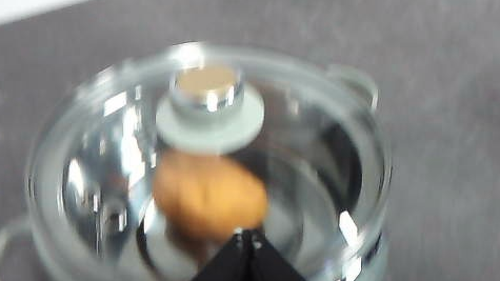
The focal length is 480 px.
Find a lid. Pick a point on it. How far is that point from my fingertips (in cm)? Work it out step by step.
Where the fingertips would meet: at (247, 245), depth ~ 13.3 cm
Lid: at (196, 135), depth ~ 29.3 cm
Forward = object depth - fingertip depth = 29.3 - 13.3 = 16.0 cm
Right of the fingertips ~ -3.2 cm
Down from the fingertips ~ -3.5 cm
Straight-line distance = sqrt(forward**2 + right**2 + down**2) = sqrt(16.0**2 + (-3.2)**2 + (-3.5)**2) = 16.7 cm
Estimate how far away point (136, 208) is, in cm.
38.7
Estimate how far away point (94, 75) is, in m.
0.622
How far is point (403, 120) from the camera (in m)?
0.543
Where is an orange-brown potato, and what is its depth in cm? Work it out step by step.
Pixel: (205, 195)
Edges: (152, 191), (267, 204)
Apparent size = sqrt((267 - 152)**2 + (204 - 191)**2) = 116 px
Actual size ~ 8.8 cm
Distance = focal length * actual size / apparent size = 480 * 8.8 / 116 = 36.4 cm
